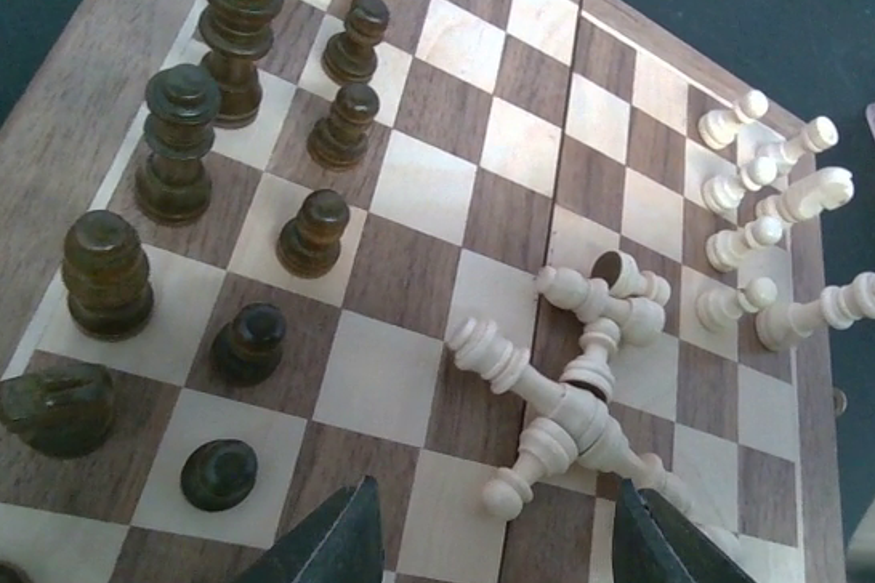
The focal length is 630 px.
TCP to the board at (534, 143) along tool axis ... 14.9cm
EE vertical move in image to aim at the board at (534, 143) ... up
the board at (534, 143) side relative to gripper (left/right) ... right
